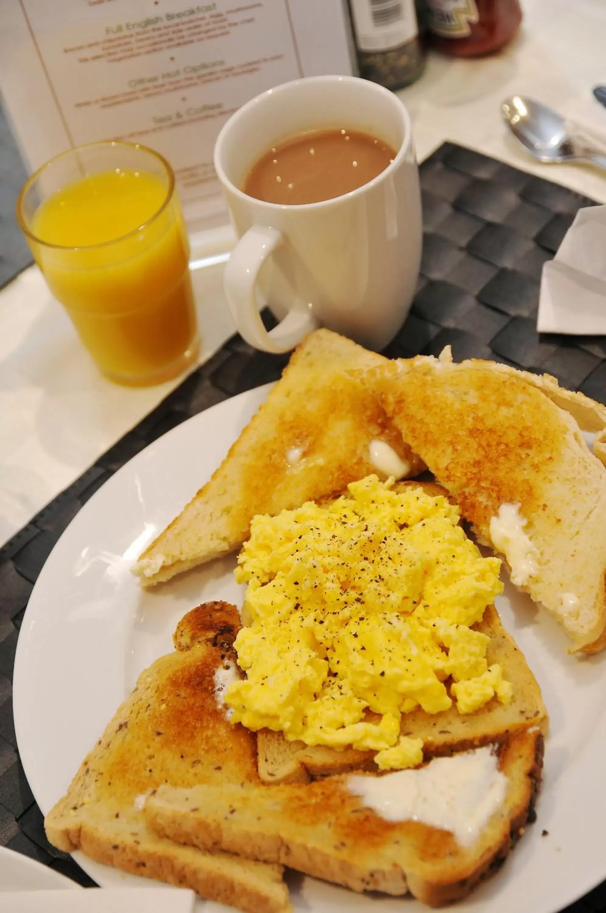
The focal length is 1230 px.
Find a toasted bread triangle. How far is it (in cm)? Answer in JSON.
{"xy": [353, 830], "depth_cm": 39.9}
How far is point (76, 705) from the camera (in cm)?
45.2
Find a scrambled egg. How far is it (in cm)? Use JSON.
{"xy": [362, 621], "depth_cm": 43.2}
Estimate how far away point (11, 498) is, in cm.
54.6
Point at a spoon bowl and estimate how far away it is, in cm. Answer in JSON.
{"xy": [538, 129], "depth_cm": 60.7}
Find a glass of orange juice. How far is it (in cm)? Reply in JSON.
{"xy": [116, 257], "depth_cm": 51.7}
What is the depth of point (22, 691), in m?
0.454
